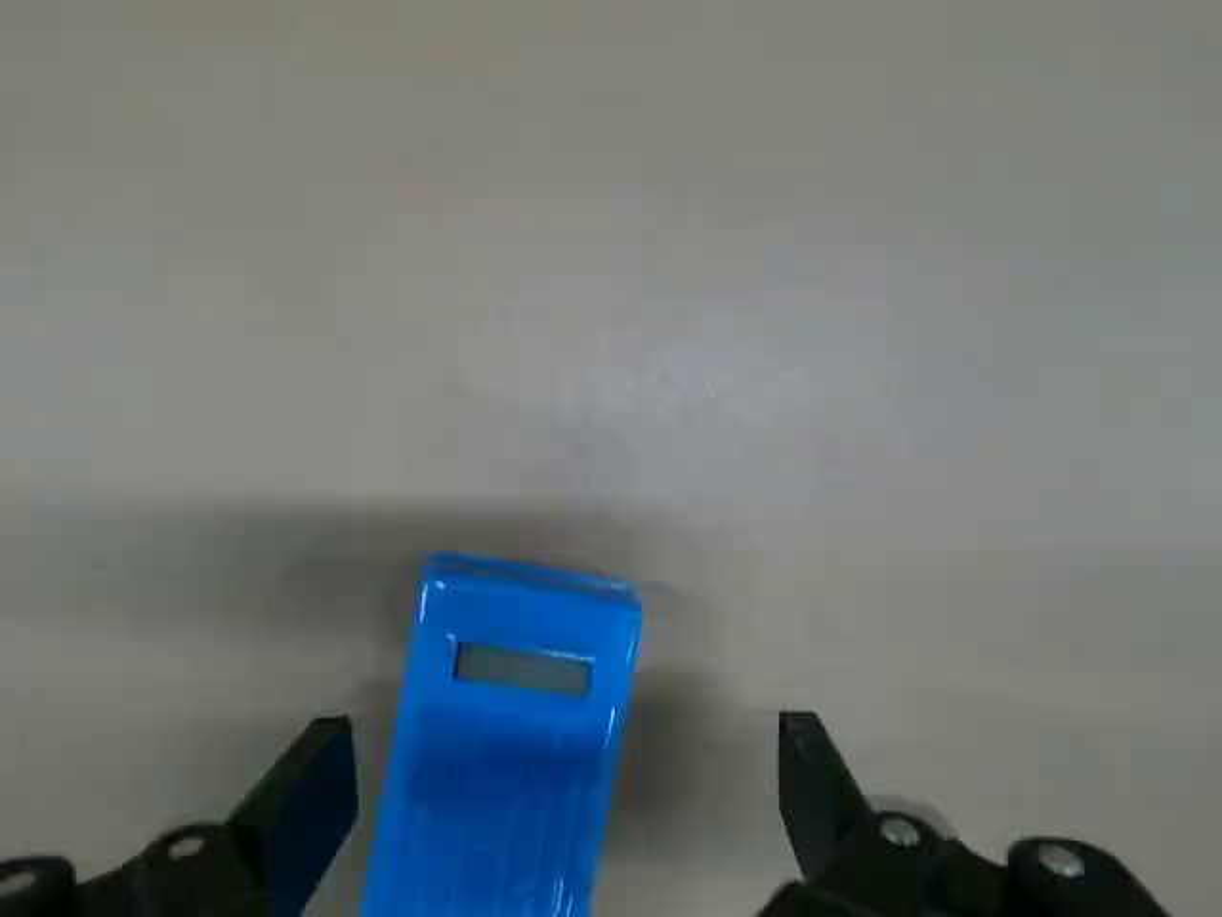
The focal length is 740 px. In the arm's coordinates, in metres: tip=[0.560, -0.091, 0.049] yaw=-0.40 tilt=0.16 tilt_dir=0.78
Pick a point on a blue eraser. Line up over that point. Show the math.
Blue eraser: at (503, 746)
Spot straight below the gripper: (572, 702)
Error right in the image ≈ -0.015 m
Error up in the image ≈ -0.010 m
Image right, in the arm's axes = (cos(yaw), sin(yaw)) = (cos(-0.40), sin(-0.40)) = (0.921, -0.389)
Image up, in the arm's axes = (-sin(yaw), cos(yaw)) = (0.389, 0.921)
Move = error right · image right + error up · image up = -0.015 · (0.921, -0.389) + (-0.010) · (0.389, 0.921) = (-0.018, -0.003) m
Target = tip + move = (0.560, -0.091) + (-0.018, -0.003) = (0.542, -0.094) m
Length of the move = √((-0.018)² + (-0.003)²) = 0.018 m
Lined up before moving (within 0.02 m)? 0.018 < 0.02, so yes
